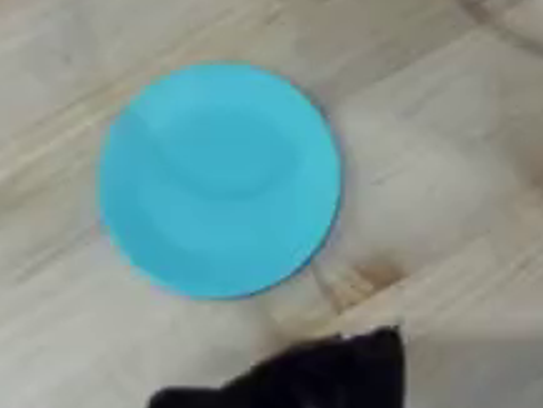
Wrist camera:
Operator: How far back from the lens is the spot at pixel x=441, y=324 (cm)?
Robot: Approx. 42.4 cm.
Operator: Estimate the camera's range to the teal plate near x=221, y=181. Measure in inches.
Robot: Approx. 17.6 in.
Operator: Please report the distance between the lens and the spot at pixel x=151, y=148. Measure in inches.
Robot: Approx. 17.9 in.
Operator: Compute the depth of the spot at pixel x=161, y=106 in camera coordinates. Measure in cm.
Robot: Approx. 45.8 cm.
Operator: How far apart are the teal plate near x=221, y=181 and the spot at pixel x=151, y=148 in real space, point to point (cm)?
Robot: Approx. 3.7 cm.
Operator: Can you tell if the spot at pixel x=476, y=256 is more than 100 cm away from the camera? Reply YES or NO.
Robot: NO.
